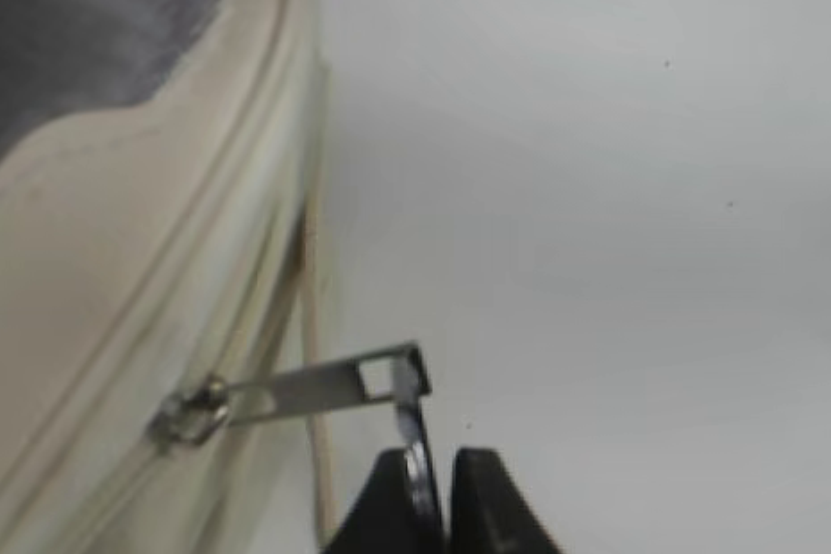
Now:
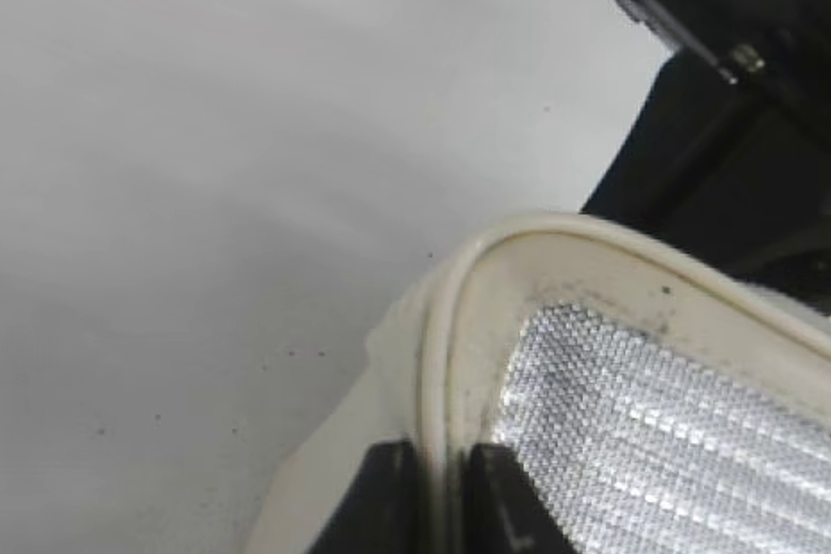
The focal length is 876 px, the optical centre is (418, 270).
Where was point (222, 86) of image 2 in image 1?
out of view
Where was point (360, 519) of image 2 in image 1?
on the gripper
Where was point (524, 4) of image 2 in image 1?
out of view
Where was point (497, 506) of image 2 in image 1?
on the gripper
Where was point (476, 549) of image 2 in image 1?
on the gripper
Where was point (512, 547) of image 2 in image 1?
on the gripper
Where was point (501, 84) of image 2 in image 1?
out of view
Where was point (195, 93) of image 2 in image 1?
out of view
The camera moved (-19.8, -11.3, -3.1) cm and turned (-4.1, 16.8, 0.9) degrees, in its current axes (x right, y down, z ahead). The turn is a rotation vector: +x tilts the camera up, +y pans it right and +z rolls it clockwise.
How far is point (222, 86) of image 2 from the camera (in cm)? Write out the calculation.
In image 1: out of view, so can't triangulate
Depth: about 22.7 cm
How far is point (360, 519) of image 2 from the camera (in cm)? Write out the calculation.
In image 1: it moves with the camera, so can't triangulate
Depth: about 9.5 cm
